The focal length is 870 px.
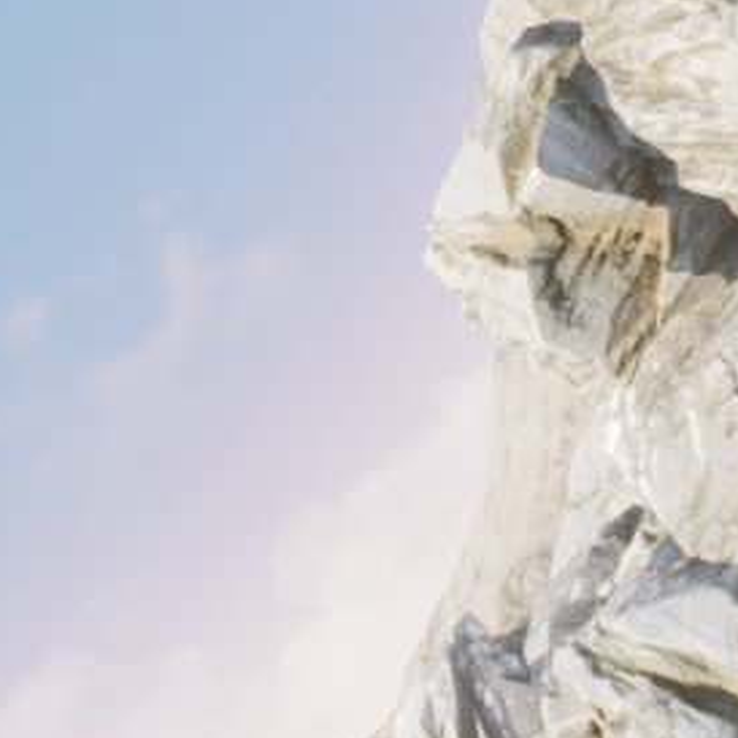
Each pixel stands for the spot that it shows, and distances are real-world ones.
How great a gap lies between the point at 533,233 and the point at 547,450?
3305cm

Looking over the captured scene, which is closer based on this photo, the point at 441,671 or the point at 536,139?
the point at 536,139

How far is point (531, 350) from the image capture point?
2605 centimetres

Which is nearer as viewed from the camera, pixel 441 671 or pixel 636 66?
pixel 636 66

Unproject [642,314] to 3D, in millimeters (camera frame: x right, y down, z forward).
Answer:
(7270, -1490, 24286)

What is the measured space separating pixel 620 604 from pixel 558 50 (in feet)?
46.1

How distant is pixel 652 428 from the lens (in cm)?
2301

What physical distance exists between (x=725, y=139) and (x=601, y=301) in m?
5.51

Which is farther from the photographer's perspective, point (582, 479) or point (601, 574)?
point (582, 479)

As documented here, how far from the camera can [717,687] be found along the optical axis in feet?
57.0

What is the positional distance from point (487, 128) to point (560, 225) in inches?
135

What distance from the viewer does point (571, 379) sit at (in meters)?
26.6

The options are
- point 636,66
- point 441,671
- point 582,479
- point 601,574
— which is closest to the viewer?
point 636,66

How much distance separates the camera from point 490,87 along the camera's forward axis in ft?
88.6

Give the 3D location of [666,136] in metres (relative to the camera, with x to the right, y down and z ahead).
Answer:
(7.02, -5.61, 21.51)

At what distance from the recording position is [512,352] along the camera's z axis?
73.1 metres

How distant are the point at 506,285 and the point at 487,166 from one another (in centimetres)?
352

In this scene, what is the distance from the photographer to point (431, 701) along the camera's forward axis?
2585 centimetres

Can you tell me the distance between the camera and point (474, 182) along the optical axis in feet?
84.9

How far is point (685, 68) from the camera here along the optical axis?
20487mm

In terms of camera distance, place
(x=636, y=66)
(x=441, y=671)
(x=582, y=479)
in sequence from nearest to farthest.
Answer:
(x=636, y=66), (x=441, y=671), (x=582, y=479)

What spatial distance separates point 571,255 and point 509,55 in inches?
225

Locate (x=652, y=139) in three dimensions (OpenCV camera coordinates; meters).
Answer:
(6.81, -5.64, 21.87)
